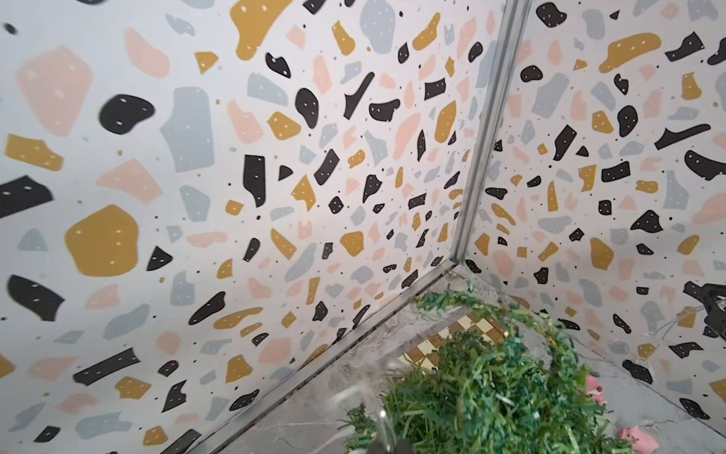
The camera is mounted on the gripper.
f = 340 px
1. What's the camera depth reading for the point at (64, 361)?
0.330 metres.
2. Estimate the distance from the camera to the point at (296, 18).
0.368 metres.
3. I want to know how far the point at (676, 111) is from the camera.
0.460 metres.
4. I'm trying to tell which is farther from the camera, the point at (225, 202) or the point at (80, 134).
The point at (225, 202).
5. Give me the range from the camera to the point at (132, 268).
0.344 metres.
